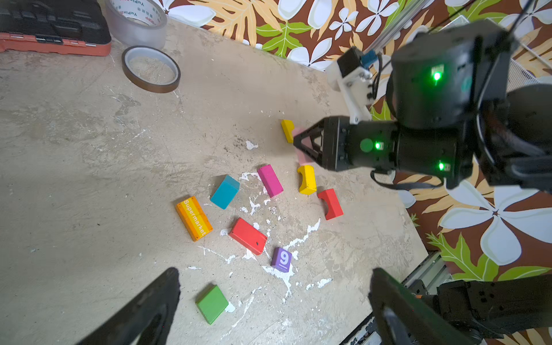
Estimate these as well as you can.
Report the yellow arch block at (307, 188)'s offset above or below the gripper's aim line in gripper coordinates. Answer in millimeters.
Down by 133 millimeters

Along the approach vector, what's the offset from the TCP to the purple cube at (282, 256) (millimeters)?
175 millimeters

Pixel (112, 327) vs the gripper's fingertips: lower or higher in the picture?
Lower

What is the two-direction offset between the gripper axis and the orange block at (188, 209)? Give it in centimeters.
Left by 12.4 centimeters / down by 8.8 centimeters

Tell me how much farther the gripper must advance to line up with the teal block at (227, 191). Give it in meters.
0.215 meters

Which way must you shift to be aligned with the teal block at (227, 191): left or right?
Left

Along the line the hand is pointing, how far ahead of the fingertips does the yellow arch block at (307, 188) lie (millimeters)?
296 millimeters

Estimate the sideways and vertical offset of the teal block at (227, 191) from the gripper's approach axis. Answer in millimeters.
Left by 76 millimeters / down by 86 millimeters

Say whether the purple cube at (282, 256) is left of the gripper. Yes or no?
No

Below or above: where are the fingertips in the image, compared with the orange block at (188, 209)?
Below

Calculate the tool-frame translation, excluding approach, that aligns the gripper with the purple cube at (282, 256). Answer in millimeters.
Right by 17 millimeters / down by 186 millimeters

